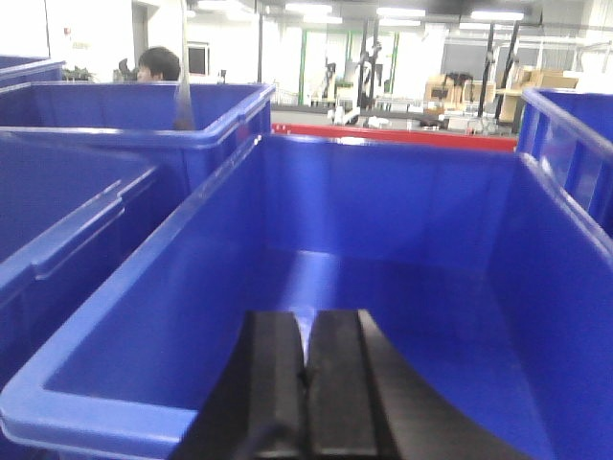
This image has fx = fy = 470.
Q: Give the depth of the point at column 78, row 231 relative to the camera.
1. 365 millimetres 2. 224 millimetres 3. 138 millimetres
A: 1
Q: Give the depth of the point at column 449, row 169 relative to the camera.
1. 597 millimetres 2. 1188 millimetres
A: 1
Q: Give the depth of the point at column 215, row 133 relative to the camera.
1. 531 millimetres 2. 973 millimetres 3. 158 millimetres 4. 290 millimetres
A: 1
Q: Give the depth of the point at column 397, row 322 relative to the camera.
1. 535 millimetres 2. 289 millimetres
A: 1
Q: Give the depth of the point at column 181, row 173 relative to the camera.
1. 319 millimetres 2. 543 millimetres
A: 2
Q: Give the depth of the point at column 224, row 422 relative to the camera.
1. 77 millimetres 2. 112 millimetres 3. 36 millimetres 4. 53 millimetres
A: 1
